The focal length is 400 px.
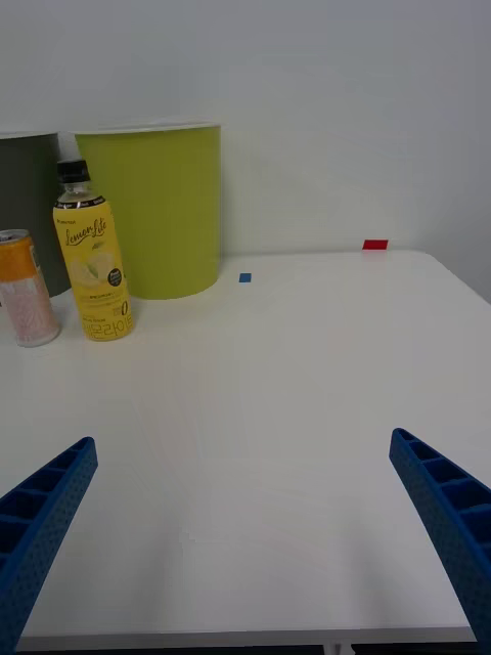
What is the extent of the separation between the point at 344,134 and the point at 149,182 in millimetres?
343

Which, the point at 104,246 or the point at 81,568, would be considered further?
the point at 104,246

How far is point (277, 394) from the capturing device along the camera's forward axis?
1.293 feet

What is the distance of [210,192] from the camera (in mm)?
560

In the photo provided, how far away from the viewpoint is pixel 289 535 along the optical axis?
26.5cm

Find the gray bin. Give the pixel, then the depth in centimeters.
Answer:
(28,205), 54.3 centimeters

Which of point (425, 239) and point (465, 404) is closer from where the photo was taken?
point (465, 404)

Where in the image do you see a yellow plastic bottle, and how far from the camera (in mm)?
[93,255], 444 mm

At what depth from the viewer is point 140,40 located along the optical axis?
0.58m

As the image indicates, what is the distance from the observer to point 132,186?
1.644 feet

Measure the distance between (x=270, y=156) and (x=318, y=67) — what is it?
14.3cm

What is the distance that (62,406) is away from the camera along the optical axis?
390 millimetres

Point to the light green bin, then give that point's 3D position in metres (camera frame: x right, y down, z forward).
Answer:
[155, 208], at (-0.115, -0.156, 0.521)

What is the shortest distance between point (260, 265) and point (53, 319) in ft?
1.15

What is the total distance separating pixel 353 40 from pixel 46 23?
44.0 centimetres

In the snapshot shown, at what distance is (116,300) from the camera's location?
47.9cm

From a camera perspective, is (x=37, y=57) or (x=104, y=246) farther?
(x=37, y=57)

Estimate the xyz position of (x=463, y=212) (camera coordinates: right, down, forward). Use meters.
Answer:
(0.396, -0.209, 0.717)

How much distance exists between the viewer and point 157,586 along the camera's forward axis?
0.24 m

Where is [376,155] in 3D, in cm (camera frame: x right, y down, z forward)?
(22.1, -28.9, 66.3)
